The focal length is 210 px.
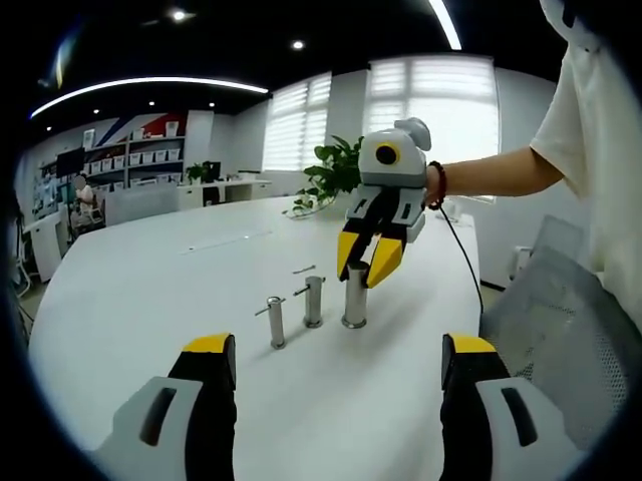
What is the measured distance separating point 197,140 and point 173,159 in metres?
0.796

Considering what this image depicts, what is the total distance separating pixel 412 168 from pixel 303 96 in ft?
13.019

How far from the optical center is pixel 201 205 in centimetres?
248.0

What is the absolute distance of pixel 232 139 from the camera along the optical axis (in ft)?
15.662

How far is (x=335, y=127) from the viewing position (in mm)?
2812

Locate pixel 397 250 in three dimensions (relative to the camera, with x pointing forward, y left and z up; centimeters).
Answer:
(18.0, -5.4, -0.5)

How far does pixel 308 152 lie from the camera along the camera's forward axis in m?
3.276

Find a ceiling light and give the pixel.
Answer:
(151,80)

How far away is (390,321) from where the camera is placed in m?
0.274

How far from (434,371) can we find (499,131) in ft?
8.339

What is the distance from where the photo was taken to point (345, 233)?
0.676 ft

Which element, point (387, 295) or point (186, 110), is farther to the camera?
point (186, 110)

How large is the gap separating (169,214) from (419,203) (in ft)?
3.384

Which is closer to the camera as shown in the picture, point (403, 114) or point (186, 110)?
point (403, 114)

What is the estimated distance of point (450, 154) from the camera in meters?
1.993

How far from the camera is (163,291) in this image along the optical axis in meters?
0.262

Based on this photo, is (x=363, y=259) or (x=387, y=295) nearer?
(x=387, y=295)

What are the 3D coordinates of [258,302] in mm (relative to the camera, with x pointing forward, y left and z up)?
(290, 114, -85)
